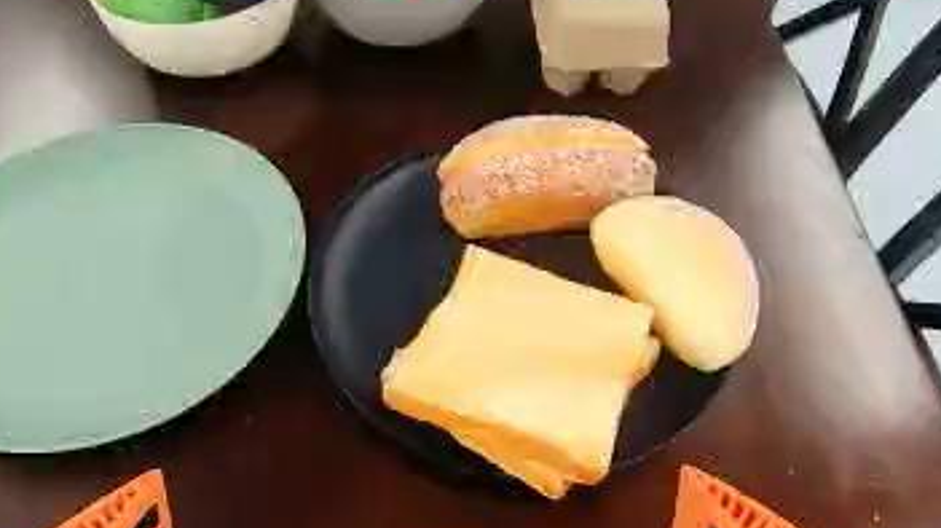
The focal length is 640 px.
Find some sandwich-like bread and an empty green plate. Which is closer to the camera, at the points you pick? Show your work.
Sandwich-like bread: at (518, 363), depth ≈ 31.7 cm
Empty green plate: at (92, 293), depth ≈ 38.9 cm
Comparison: 31.7 < 38.9
Closer: sandwich-like bread
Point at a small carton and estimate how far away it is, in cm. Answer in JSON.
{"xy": [599, 6], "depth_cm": 46.4}
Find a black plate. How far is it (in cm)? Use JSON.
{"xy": [349, 363], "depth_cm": 35.8}
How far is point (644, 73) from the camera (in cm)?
49.7
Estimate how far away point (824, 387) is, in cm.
36.0
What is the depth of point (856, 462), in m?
0.334
